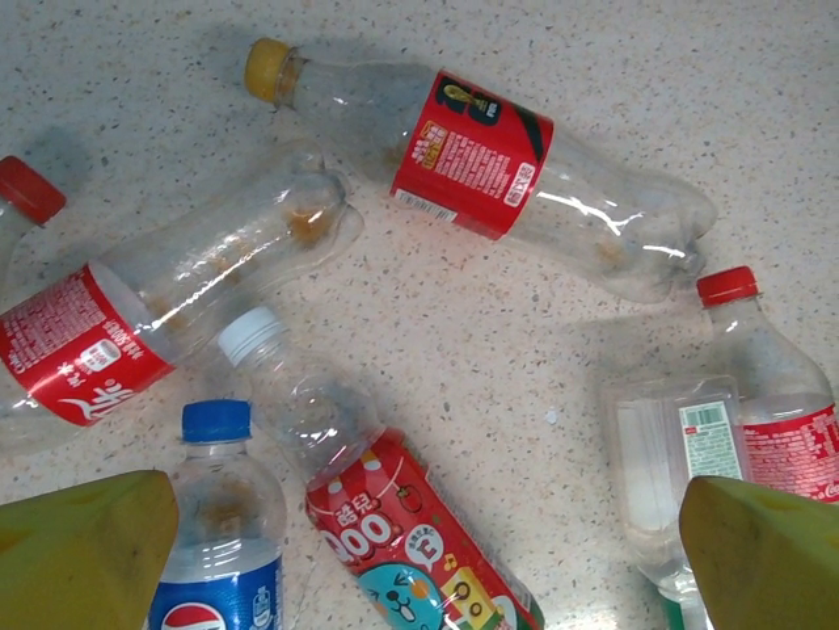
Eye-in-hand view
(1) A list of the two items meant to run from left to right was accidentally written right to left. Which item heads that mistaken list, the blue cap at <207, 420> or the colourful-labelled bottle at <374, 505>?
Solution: the colourful-labelled bottle
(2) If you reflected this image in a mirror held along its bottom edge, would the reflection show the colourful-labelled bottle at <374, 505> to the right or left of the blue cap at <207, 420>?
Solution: right
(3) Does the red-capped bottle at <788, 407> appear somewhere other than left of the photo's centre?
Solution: yes
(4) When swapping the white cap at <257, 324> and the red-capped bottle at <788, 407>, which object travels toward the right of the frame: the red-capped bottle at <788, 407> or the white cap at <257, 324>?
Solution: the white cap
